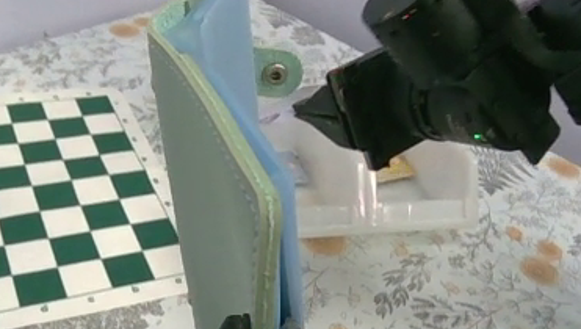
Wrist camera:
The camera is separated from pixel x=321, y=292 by fifty-nine centimetres.
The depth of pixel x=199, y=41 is fifteen centimetres.
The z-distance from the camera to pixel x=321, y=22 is one hundred six centimetres.
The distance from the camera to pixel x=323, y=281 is sixty centimetres.
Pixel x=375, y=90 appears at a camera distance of forty-seven centimetres.
